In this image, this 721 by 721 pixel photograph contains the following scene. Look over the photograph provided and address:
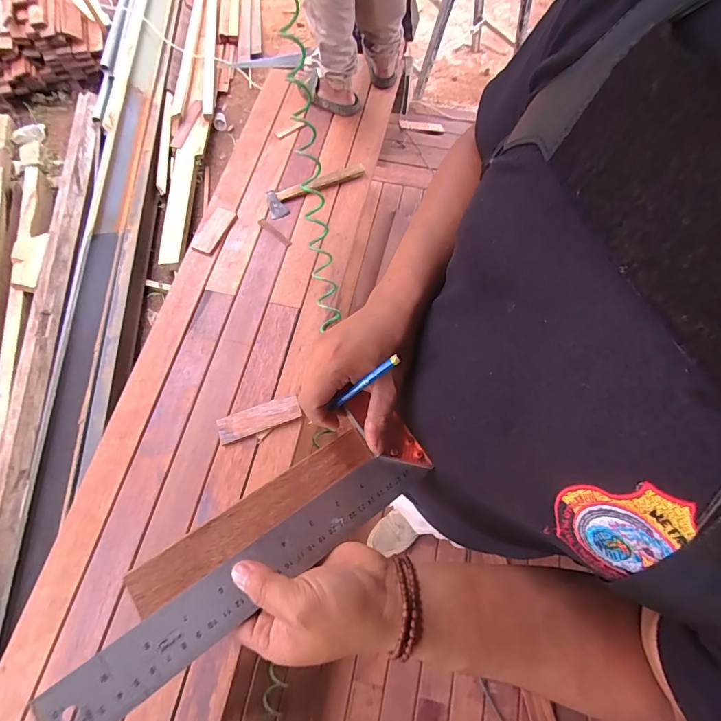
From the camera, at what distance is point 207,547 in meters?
0.279

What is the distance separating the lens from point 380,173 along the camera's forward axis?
179.1cm

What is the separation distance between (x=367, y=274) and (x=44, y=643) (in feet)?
4.784

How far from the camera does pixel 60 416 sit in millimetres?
2061

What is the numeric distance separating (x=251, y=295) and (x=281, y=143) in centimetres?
60.2

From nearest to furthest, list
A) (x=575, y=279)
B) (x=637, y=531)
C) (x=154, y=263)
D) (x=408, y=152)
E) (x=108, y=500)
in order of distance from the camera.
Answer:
(x=637, y=531) < (x=575, y=279) < (x=108, y=500) < (x=408, y=152) < (x=154, y=263)

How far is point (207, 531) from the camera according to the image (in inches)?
11.19

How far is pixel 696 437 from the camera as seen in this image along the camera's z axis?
14.6 centimetres

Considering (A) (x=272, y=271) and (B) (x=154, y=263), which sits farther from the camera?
(B) (x=154, y=263)

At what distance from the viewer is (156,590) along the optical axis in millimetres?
262

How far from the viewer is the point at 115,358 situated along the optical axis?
2.124 metres

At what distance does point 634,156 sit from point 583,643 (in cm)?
31.2

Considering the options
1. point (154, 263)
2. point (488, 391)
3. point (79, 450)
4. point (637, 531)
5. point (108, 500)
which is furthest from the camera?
point (154, 263)

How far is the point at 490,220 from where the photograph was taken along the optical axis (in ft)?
0.773

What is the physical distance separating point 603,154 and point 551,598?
30.2 cm

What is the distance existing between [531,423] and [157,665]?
27.8cm

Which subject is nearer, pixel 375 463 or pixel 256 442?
pixel 375 463

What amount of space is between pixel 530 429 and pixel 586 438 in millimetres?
29

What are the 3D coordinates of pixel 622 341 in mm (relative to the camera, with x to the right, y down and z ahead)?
(116, -8, 169)

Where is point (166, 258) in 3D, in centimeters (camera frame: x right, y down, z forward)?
(-118.5, -62.3, 233.1)

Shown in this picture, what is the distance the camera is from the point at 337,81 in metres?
1.260

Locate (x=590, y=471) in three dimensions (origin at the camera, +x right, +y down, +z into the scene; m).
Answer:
(0.108, 0.052, 0.179)
